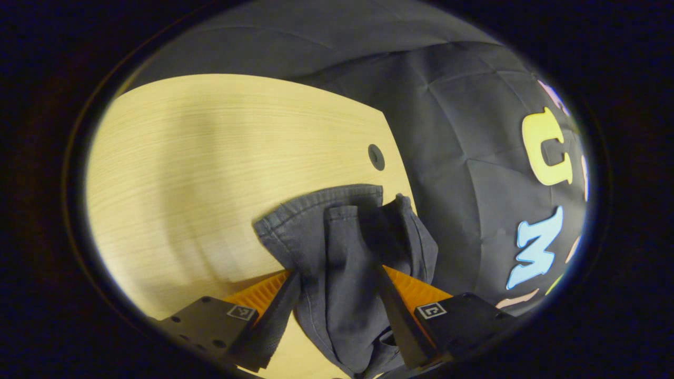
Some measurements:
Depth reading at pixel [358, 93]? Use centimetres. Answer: 67.8 cm
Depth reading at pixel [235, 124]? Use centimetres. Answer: 14.4 cm
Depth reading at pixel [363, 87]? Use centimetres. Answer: 65.4 cm
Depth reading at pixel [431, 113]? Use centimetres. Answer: 48.4 cm
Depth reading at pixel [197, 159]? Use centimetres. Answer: 11.2 cm
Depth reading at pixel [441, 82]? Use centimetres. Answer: 42.3 cm
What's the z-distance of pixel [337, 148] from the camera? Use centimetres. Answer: 24.6 cm
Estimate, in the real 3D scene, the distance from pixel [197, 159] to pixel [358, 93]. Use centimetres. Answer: 79.8 cm
